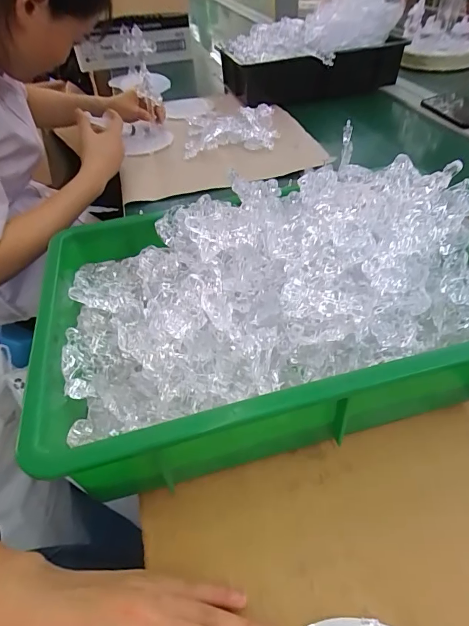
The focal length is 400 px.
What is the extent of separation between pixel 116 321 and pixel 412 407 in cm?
25.6

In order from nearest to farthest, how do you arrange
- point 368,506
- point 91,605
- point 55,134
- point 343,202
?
1. point 91,605
2. point 368,506
3. point 343,202
4. point 55,134

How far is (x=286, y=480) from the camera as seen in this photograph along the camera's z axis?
301mm

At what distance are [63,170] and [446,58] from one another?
108.6 cm

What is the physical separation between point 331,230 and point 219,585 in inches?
10.42

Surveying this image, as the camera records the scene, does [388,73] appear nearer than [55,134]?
Yes

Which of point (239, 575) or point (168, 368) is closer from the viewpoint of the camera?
point (239, 575)

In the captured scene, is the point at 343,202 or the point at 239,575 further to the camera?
the point at 343,202

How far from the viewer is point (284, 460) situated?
314 millimetres

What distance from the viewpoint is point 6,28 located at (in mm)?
547

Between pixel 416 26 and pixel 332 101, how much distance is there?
0.32 m

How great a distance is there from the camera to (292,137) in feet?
2.53

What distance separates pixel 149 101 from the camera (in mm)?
819

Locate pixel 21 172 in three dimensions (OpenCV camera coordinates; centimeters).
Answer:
(-33.3, -22.1, 62.0)

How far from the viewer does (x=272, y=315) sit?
0.31 meters

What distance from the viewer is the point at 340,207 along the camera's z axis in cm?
32.6

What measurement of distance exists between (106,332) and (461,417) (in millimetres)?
306

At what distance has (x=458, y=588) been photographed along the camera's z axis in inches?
9.64

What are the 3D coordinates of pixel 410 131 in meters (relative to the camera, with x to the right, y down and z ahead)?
(0.531, -0.545, 1.189)

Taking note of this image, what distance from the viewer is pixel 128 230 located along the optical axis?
0.42m

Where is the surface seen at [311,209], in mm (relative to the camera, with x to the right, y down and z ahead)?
(63, -85, 324)

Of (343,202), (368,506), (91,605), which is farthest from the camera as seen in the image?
(343,202)

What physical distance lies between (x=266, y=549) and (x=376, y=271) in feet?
0.71
